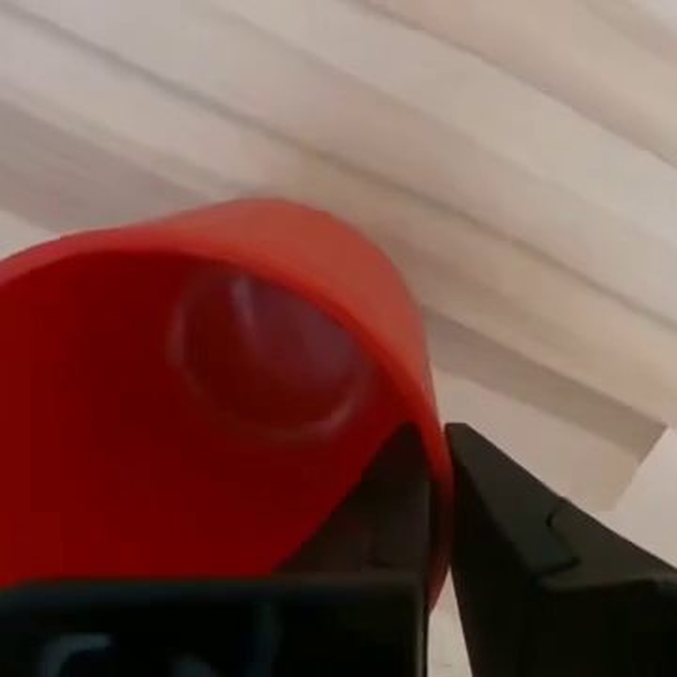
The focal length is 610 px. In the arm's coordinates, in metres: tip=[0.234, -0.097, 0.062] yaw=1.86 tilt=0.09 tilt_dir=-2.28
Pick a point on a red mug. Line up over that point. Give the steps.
Red mug: pixel (162, 378)
Spot straight below the gripper: (435, 339)
Error right in the image ≈ -0.069 m
Error up in the image ≈ -0.003 m
Image right, in the arm's axes = (cos(yaw), sin(yaw)) = (cos(1.86), sin(1.86)) = (-0.285, 0.958)
Image up, in the arm's axes = (-sin(yaw), cos(yaw)) = (-0.958, -0.285)
Move = error right × image right + error up × image up = -0.069 × (-0.285, 0.958) + (-0.003) × (-0.958, -0.285) = (0.023, -0.065) m
Goal = tip + move = (0.234, -0.097) + (0.023, -0.065) = (0.257, -0.162) m
Length of the move = √(0.023² + (-0.065)²) = 0.069 m
Already lined up (within 0.02 m)? 0.069 ≥ 0.02, so no
